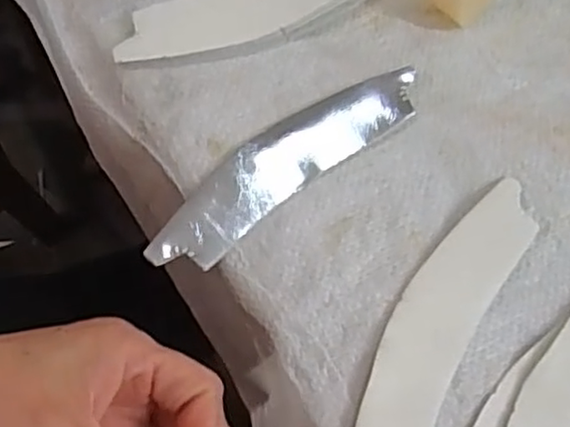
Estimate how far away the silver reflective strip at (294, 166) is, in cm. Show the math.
Edges: (150, 262), (409, 67)
Physical span: about 15.6 cm
Span in pixels = sqrt((409 - 150)^2 + (262 - 67)^2) = 324 px
Focal length: about 660 px
Distance from the camera = focal length * physical span / span in pixels = 660 * 15.6 / 324 = 31.8 cm
